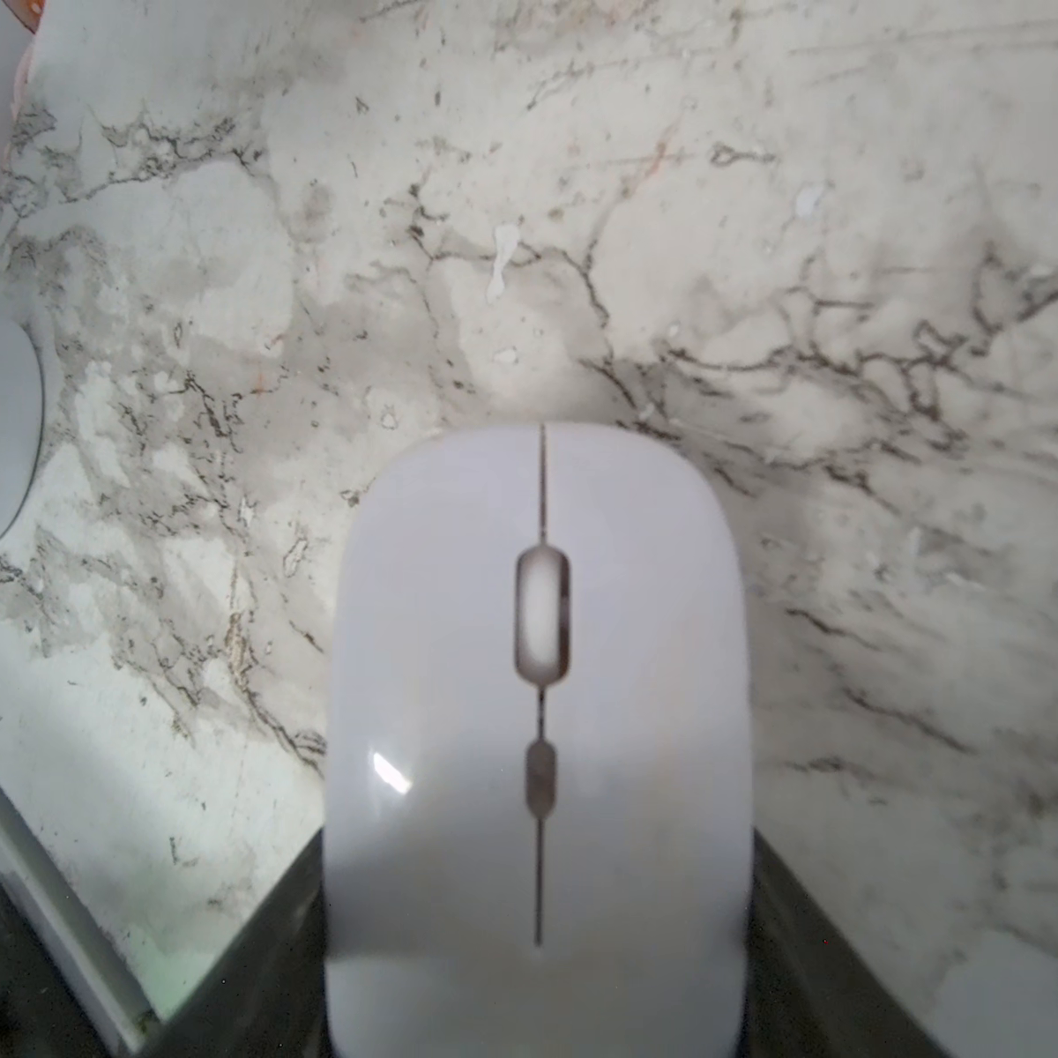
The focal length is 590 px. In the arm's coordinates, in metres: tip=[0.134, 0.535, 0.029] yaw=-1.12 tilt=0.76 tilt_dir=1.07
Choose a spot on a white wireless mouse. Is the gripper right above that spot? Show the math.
White wireless mouse: pixel (559, 957)
Spot straight below the gripper: (523, 863)
Gap right in the picture ≈ 0.017 m
Gap up in the picture ≈ 0.002 m
Picture right, in the arm's axes = (cos(yaw), sin(yaw)) = (cos(-1.12), sin(-1.12)) = (0.436, -0.900)
Picture up, in the arm's axes = (-sin(yaw), cos(yaw)) = (0.900, 0.436)
Move = gap right · picture right + gap up · picture up = 0.017 · (0.436, -0.900) + 0.002 · (0.900, 0.436) = (0.009, -0.014) m
New position = tip + move = (0.134, 0.535) + (0.009, -0.014) = (0.143, 0.521) m
Distance to move = √(0.009² + (-0.014)²) = 0.017 m
Lined up (within 0.02 m)? 0.017 < 0.02, so yes
